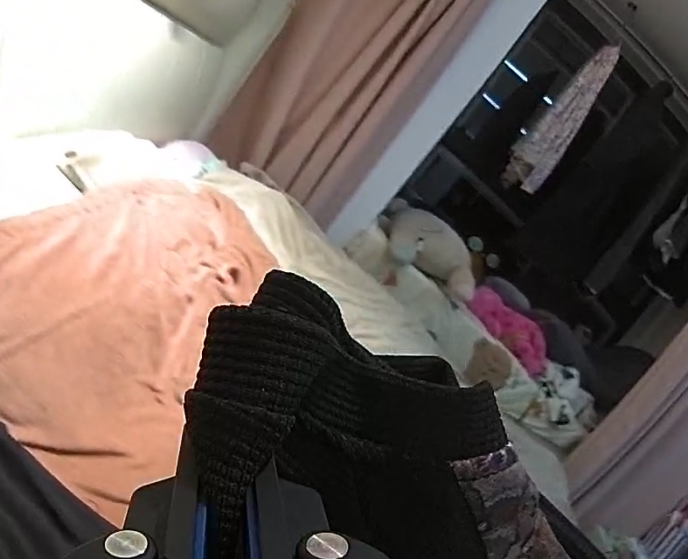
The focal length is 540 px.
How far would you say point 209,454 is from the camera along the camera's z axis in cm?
9.8

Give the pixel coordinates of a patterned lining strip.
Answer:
[505, 495]

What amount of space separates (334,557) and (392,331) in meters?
1.31

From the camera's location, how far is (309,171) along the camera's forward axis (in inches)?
66.45

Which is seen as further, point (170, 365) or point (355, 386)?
point (170, 365)

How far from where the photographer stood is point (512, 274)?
235.7 cm

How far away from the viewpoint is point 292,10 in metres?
1.56

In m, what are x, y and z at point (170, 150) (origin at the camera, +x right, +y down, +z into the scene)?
(-0.441, -0.339, 1.316)

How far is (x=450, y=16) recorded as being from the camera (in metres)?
1.52

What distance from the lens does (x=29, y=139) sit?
663 mm

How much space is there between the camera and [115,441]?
516 mm

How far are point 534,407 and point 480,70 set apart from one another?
3.956 ft

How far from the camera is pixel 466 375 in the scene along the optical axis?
73.70 inches

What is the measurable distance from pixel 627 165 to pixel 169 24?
5.946 ft

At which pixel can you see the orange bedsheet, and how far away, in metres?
(8, 322), 0.443 metres

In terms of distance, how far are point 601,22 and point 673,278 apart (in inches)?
49.16

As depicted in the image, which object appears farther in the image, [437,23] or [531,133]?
[531,133]

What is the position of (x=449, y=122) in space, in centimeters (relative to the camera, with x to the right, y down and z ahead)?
(36.9, -51.5, 172.7)

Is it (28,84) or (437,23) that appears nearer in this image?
(28,84)
